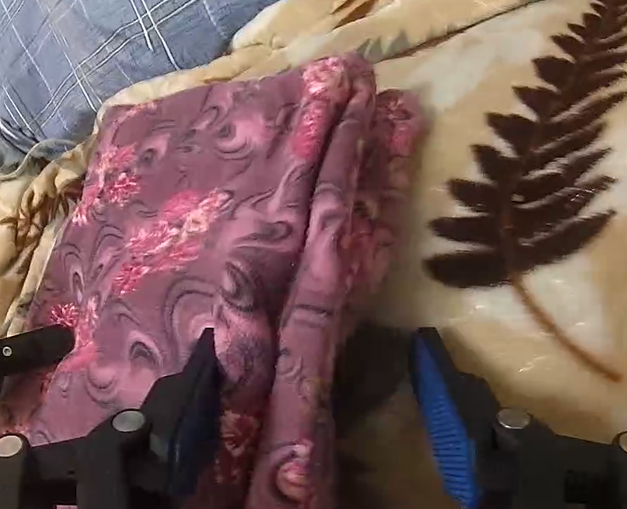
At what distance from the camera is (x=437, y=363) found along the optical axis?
9.4cm

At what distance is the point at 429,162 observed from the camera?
5.65 inches

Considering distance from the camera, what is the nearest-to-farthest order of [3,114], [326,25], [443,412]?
[443,412], [326,25], [3,114]

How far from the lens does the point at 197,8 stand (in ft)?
1.048

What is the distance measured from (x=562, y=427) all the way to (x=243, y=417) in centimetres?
7.8

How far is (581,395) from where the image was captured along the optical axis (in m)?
0.084

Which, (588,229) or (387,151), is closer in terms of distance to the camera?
(588,229)

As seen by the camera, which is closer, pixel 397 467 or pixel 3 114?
pixel 397 467

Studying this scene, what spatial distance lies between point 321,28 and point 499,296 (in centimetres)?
23.2

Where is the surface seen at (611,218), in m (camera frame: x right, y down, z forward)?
(0.080, -0.008, 0.095)

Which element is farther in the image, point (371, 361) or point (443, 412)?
point (371, 361)

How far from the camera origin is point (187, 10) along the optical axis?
12.75 inches

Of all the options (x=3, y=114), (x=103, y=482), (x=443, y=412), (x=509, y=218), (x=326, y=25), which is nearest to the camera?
(x=103, y=482)

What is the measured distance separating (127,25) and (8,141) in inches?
14.29

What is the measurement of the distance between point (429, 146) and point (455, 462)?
0.109 meters

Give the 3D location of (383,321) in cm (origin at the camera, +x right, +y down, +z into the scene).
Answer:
(2.1, 2.0, 12.6)

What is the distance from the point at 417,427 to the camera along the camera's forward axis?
106 mm

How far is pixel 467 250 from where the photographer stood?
4.71 inches

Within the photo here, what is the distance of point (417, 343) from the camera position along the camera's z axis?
10.7cm

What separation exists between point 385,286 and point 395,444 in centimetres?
4.8

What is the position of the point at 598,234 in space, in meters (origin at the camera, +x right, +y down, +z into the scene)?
(0.076, -0.004, 0.096)

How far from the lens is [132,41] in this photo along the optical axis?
1.206ft

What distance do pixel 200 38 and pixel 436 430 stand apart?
36.3 centimetres
